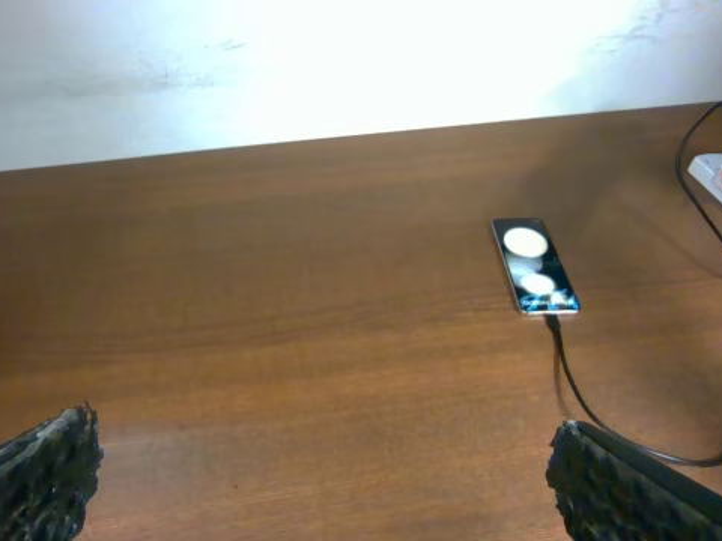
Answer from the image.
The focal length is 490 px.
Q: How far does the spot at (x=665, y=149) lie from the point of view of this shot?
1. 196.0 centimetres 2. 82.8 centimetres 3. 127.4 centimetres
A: 2. 82.8 centimetres
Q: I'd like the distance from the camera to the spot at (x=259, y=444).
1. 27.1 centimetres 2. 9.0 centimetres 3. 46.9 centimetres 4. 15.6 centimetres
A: 3. 46.9 centimetres
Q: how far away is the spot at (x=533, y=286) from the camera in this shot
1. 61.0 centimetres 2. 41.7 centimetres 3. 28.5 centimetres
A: 1. 61.0 centimetres
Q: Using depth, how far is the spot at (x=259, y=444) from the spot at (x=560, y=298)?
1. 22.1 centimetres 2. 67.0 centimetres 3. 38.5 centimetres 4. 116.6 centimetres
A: 3. 38.5 centimetres
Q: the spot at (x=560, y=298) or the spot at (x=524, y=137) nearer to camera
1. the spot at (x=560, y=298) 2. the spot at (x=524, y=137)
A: 1. the spot at (x=560, y=298)
